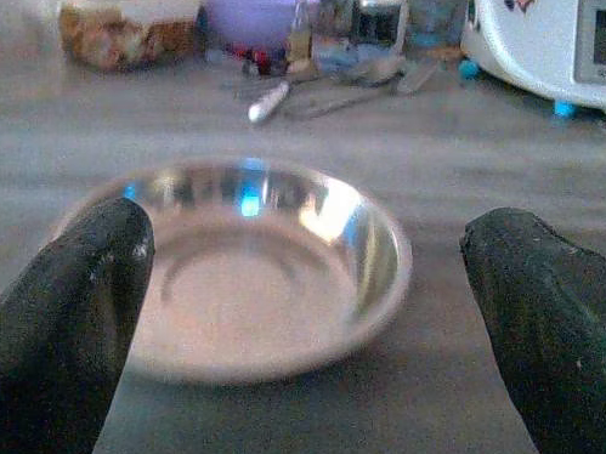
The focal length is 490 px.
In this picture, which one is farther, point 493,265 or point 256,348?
point 256,348

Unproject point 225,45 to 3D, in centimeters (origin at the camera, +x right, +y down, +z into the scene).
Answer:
(-8.9, -20.7, 54.2)

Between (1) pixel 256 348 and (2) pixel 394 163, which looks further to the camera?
(2) pixel 394 163

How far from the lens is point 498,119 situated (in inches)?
17.18

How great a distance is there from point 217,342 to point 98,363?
104 mm

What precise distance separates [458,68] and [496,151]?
216 mm

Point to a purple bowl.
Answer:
[253, 15]

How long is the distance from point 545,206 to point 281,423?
22.5 cm

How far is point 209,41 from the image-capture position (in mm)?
544

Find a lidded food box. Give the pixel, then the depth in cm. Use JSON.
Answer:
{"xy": [132, 22], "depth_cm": 45.1}

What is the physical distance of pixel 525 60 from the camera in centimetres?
43.5

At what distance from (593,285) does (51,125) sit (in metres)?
0.365

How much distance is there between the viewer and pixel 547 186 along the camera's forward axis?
33.0 cm

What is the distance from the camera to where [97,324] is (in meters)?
0.071

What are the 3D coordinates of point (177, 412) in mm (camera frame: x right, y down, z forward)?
(-40, 58, 154)

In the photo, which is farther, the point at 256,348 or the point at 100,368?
the point at 256,348

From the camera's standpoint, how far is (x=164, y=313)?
186 mm

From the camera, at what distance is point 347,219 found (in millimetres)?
223

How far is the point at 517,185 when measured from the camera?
0.328 meters
